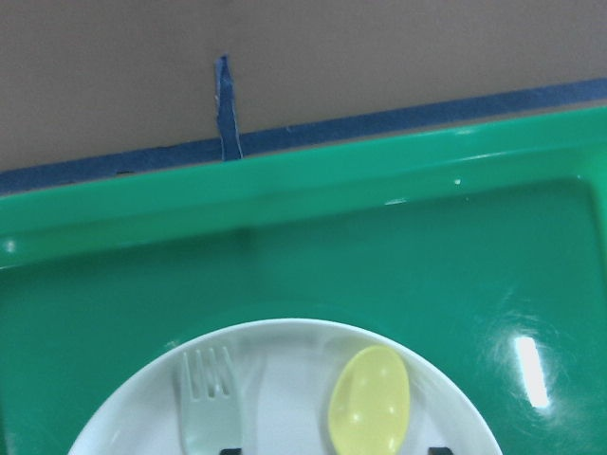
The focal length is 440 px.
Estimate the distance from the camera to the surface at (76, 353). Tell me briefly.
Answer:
Looks like 0.189 m.
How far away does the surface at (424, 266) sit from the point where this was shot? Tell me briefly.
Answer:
Maybe 0.199 m.
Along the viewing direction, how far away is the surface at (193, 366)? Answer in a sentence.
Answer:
It's roughly 0.182 m from the lens.
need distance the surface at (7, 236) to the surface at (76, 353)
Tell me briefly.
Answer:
Around 0.059 m, point to point.
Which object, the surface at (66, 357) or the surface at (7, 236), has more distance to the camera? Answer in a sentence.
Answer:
The surface at (66, 357) is the farther one.
